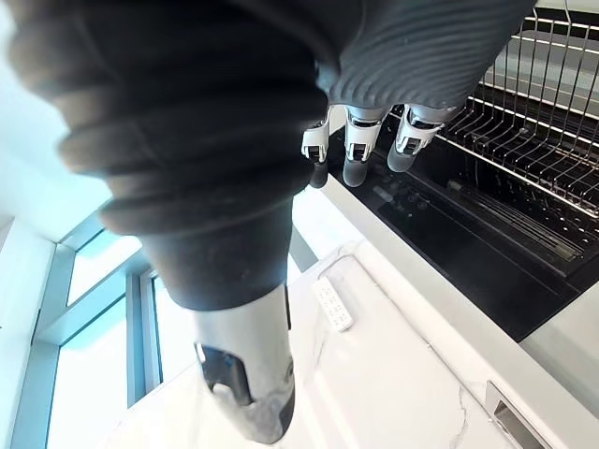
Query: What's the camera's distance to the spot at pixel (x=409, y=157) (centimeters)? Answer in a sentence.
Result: The spot at pixel (x=409, y=157) has a depth from the camera of 17.1 cm.
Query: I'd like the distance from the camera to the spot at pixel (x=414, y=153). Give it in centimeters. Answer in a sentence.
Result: Relative to the camera, the spot at pixel (x=414, y=153) sits at a depth of 16.8 cm.
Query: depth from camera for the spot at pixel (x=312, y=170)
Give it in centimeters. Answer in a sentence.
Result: The distance from the camera to the spot at pixel (x=312, y=170) is 6.9 cm.
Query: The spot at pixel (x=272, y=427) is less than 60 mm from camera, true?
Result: No.
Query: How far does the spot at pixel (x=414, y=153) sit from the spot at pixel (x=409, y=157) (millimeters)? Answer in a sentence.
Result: In the real scene, the spot at pixel (x=409, y=157) and the spot at pixel (x=414, y=153) are separated by 4 mm, point to point.
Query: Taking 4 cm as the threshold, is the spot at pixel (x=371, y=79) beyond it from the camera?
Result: Yes.
